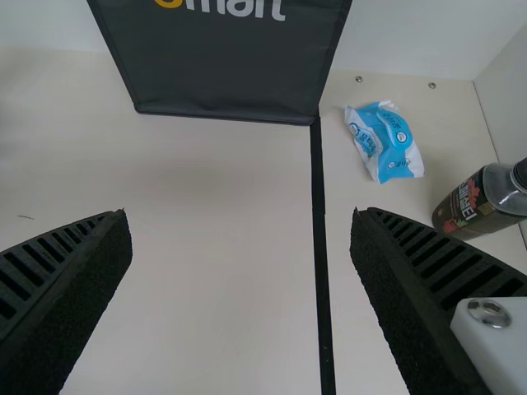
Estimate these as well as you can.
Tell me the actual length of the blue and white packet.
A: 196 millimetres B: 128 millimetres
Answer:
B: 128 millimetres
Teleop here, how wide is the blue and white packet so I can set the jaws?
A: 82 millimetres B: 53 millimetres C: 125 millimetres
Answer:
A: 82 millimetres
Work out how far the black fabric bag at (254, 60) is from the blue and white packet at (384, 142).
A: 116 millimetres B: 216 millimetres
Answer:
B: 216 millimetres
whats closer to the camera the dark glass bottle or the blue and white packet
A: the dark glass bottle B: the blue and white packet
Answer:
A: the dark glass bottle
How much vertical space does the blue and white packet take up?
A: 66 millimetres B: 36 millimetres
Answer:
A: 66 millimetres
